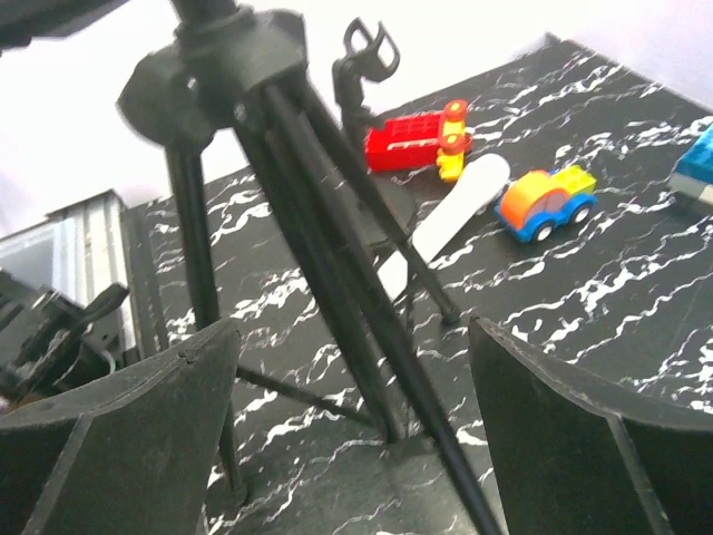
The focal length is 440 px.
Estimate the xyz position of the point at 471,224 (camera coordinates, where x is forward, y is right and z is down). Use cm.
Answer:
(48.6, 12.8, -5.3)

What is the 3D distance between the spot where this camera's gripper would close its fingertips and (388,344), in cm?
5.0

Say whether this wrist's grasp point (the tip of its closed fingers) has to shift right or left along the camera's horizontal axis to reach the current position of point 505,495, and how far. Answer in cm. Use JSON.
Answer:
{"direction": "right", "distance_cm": 4.0}

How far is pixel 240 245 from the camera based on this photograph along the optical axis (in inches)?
20.52

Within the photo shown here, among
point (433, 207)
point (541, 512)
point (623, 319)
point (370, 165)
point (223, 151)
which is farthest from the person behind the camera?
point (223, 151)

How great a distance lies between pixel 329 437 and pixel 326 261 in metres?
0.23

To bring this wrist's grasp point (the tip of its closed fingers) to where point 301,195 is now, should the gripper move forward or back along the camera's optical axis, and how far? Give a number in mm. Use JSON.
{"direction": "forward", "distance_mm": 20}

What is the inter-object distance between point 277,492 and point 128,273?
32.9 cm

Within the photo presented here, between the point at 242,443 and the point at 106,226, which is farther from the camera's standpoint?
the point at 106,226

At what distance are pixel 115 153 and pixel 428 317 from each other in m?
0.48

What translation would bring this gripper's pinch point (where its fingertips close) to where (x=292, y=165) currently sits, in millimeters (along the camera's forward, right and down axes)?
(16, -23, -60)

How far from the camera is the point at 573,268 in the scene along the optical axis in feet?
1.41

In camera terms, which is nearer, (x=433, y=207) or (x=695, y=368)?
(x=695, y=368)

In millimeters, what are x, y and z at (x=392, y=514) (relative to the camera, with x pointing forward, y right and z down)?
(321, 26, 180)

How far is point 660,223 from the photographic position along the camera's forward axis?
0.45 m

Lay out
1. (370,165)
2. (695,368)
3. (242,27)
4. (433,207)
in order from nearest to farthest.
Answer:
(242,27) → (695,368) → (433,207) → (370,165)

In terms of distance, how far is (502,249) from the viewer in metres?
0.46

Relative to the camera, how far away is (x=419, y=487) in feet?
1.08

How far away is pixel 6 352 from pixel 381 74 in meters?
0.37

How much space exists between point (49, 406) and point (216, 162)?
596 millimetres

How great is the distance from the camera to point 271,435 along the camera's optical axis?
1.224 feet

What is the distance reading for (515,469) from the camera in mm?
105

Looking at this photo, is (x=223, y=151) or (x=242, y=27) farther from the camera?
(x=223, y=151)

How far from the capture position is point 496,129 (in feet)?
1.91

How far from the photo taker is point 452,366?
1.270 ft

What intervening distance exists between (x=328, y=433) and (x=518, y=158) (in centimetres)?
39.8

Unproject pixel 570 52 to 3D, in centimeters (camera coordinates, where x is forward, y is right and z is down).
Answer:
(67.4, 33.4, -34.1)
